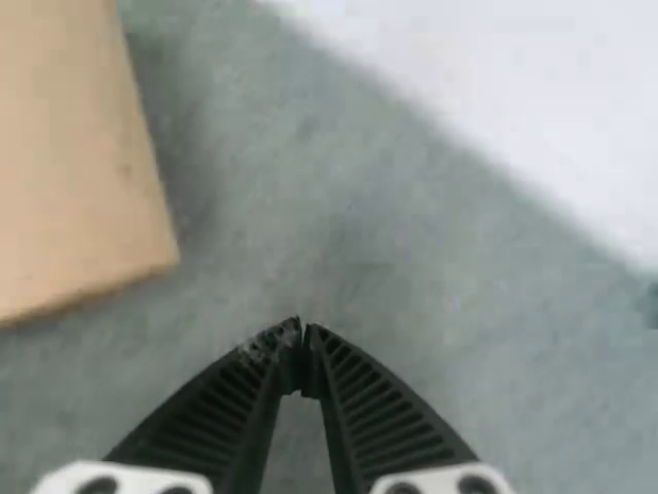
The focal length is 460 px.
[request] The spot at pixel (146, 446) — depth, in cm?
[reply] Maybe 8.1 centimetres.
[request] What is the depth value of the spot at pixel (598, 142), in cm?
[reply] Approximately 28.1 centimetres.
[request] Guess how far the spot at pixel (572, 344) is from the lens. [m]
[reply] The spot at pixel (572, 344) sits about 0.230 metres away.
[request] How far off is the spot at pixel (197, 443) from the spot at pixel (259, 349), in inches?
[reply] About 1.1 inches apart.
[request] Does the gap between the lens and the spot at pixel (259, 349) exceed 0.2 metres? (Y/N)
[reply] N
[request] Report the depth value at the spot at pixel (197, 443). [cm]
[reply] Close to 8.3 centimetres.
